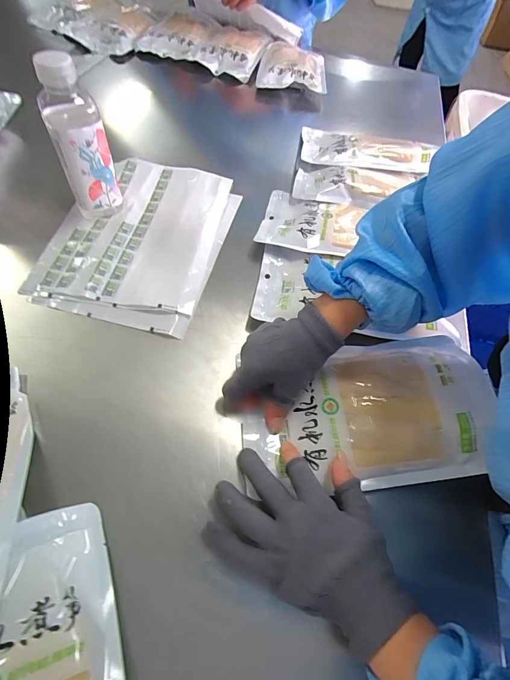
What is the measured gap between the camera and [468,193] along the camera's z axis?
244 mm

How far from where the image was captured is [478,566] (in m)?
0.337

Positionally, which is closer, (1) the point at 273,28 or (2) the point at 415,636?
(2) the point at 415,636

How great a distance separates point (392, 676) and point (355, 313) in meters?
0.263

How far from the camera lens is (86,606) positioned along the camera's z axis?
0.827 ft

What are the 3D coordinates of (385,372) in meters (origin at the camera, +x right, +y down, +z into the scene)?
(0.140, 0.035, 0.361)

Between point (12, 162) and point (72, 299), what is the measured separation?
0.370m

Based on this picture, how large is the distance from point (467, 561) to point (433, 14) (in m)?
2.542

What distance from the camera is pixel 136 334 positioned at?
1.313 ft

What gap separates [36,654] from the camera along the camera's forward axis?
21.1 cm

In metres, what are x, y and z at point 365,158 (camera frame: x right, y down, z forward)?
(0.199, -0.327, 0.606)

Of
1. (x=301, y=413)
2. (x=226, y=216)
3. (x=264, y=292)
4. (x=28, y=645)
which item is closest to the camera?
(x=28, y=645)

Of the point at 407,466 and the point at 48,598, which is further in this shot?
the point at 407,466

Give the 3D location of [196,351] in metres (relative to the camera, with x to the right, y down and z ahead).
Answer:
(-0.068, 0.014, 0.395)

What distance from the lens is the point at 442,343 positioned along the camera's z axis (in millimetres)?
391

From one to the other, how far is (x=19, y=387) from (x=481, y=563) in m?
0.500

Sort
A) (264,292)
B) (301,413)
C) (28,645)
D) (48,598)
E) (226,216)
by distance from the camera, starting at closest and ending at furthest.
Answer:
(28,645), (48,598), (301,413), (264,292), (226,216)

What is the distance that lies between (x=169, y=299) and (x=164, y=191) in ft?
0.753

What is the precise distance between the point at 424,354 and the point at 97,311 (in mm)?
385

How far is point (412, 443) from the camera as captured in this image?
1.081ft

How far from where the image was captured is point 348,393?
352 mm

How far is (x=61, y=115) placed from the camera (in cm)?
39.9

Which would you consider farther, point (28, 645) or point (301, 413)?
point (301, 413)
